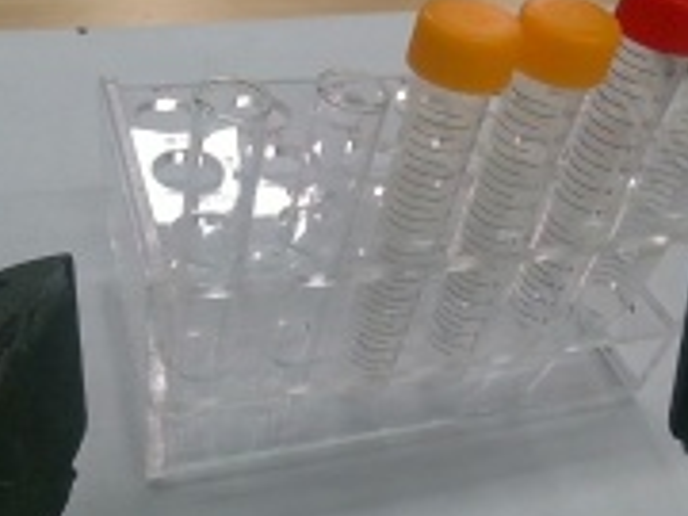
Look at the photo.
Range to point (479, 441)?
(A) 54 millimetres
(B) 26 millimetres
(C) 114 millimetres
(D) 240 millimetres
D
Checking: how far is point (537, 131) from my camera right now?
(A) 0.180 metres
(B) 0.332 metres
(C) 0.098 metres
A
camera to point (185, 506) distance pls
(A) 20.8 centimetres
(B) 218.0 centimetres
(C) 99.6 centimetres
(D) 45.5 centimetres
A
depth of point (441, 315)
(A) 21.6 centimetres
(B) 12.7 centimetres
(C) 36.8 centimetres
A
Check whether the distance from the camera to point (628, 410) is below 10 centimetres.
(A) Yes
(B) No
B
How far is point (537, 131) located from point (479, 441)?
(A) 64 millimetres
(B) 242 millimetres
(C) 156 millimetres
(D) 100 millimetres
D
